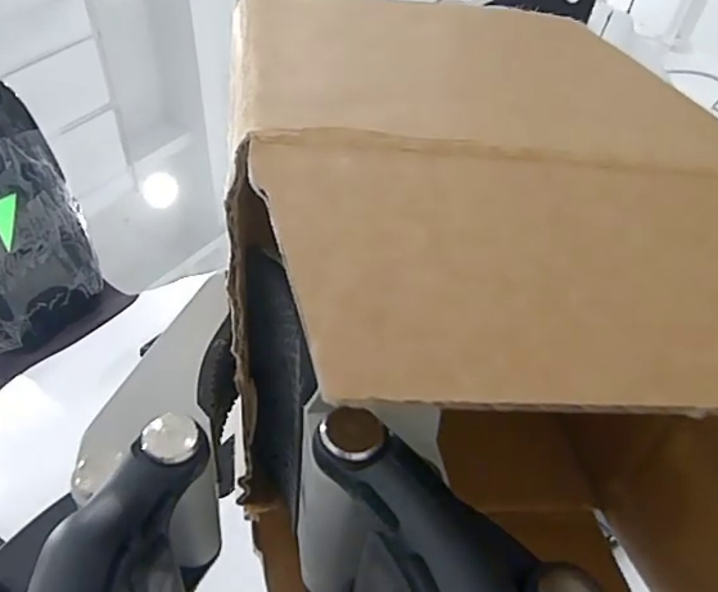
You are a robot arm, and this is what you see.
the spot at (72, 401) depth estimate:
35.2 cm
depth of the spot at (127, 326):
39.6 cm
the spot at (50, 284) depth estimate:
47.4 cm
the spot at (388, 507) camera distance:
7.9 cm
